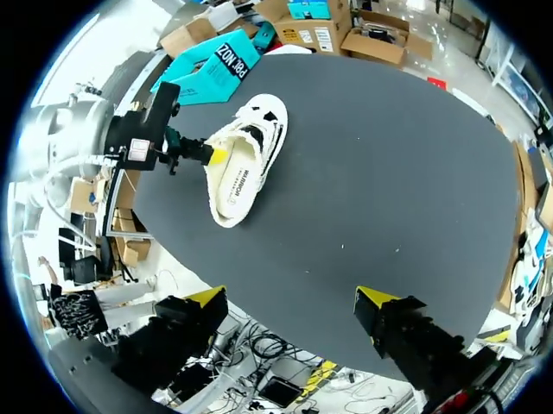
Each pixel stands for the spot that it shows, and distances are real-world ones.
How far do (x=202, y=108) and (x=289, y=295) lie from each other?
1.956ft

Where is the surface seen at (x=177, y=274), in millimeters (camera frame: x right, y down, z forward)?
(-993, 486, 1350)

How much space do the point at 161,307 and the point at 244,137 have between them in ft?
0.875

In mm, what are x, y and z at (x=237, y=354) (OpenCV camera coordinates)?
(-339, 884, 915)

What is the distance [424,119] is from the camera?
0.262m

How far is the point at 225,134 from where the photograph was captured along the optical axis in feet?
0.831

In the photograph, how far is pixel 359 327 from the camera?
267 millimetres

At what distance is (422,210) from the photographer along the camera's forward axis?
0.844 ft

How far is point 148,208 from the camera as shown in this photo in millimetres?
487

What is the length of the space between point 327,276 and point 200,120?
55.4cm

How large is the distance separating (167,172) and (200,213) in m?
0.233

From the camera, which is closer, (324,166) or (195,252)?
(324,166)

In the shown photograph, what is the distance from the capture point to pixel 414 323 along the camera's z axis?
0.168ft

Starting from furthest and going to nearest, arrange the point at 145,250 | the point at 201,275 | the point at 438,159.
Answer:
the point at 145,250, the point at 201,275, the point at 438,159

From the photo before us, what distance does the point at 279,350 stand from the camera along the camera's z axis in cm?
92.0

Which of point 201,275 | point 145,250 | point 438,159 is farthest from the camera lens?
point 145,250

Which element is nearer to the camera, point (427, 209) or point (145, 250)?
point (427, 209)

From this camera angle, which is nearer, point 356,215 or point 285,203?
point 356,215

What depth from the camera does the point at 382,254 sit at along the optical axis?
27.4cm

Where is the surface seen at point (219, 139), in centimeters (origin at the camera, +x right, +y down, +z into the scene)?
(-11.1, -12.9, 25.4)

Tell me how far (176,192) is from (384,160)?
0.515 m

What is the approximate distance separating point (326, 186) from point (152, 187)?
56.9cm

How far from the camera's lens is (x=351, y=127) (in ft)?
1.023
